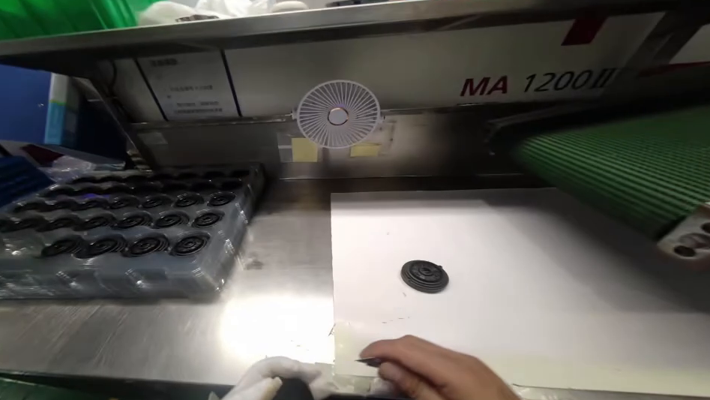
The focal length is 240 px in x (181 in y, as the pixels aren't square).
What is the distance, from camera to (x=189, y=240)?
33.9cm

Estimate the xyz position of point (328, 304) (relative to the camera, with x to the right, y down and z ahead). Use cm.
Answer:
(-3.9, 19.1, 32.5)

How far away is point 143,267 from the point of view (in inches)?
10.45

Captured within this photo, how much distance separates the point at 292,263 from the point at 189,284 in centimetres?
15.8

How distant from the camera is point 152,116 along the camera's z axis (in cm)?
53.1

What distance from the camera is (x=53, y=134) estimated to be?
0.370 metres

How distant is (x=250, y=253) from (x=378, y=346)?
286 mm

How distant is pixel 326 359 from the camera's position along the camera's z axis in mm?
263

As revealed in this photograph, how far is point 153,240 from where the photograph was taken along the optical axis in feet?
1.079

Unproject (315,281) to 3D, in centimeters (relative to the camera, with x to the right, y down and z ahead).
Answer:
(-6.2, 16.6, 35.9)

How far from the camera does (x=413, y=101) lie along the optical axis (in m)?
0.614

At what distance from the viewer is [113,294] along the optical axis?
0.923ft

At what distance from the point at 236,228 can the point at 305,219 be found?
0.493 ft

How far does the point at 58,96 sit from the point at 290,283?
2.210 feet

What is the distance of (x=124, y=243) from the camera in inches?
12.51

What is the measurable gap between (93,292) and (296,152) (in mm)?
537

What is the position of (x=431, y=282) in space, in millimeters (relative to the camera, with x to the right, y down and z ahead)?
(104, 154, 363)
